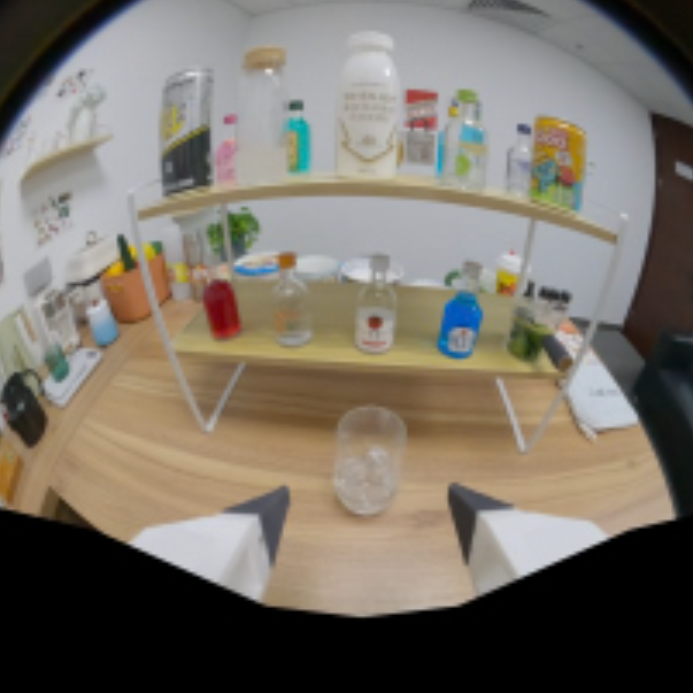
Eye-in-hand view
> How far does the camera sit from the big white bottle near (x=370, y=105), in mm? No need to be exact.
173
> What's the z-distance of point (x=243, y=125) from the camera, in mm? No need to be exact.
191
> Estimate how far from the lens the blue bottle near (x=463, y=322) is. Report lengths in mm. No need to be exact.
275
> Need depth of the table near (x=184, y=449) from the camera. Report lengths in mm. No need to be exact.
382
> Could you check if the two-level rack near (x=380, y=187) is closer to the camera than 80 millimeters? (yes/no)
no
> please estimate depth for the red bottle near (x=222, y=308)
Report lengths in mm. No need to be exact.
307
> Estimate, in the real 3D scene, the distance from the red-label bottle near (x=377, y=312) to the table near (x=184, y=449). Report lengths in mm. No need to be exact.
344
